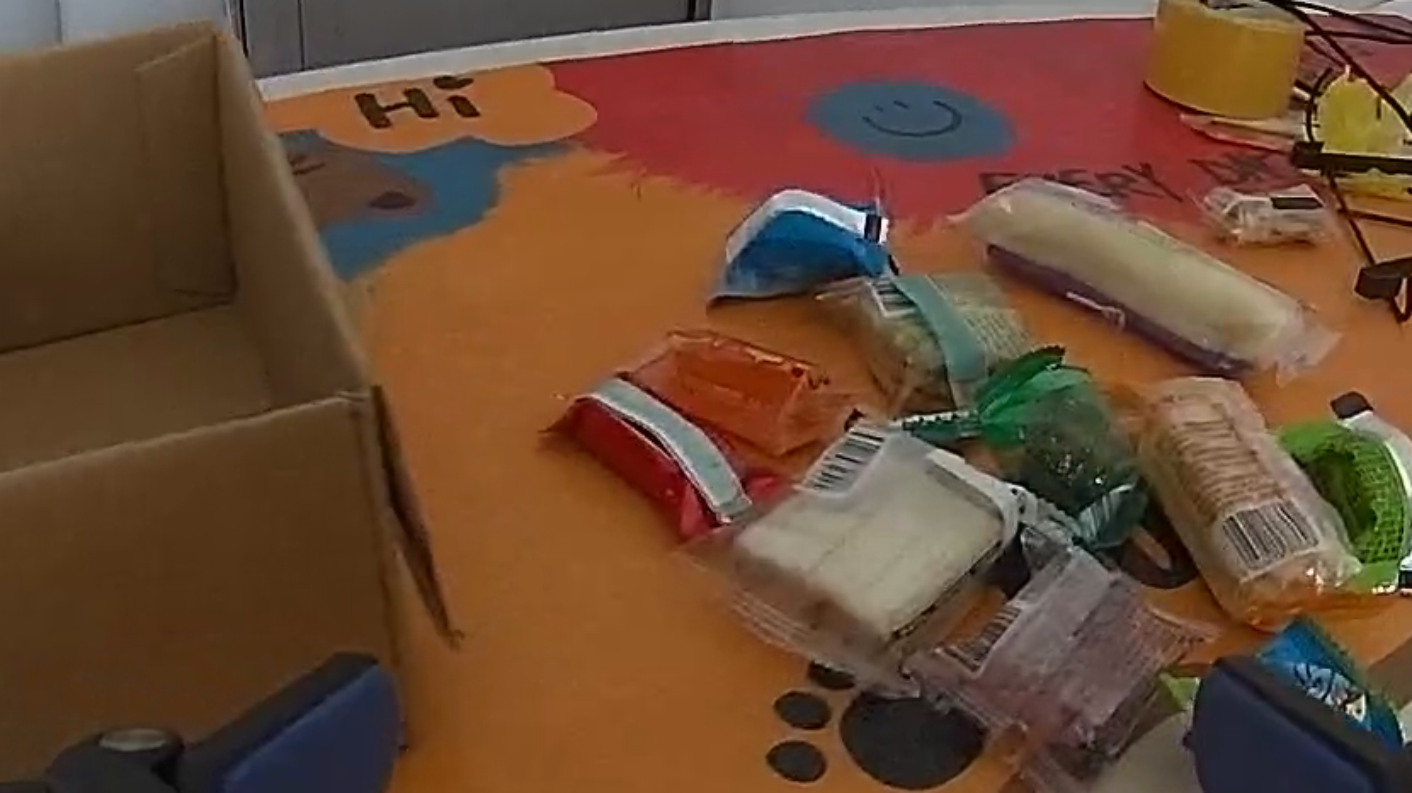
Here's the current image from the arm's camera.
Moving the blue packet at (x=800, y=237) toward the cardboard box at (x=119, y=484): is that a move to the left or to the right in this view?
left
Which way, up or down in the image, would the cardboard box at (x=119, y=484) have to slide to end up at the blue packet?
up
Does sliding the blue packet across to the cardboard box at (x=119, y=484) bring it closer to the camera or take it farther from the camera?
closer
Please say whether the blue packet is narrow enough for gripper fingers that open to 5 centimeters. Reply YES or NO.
YES
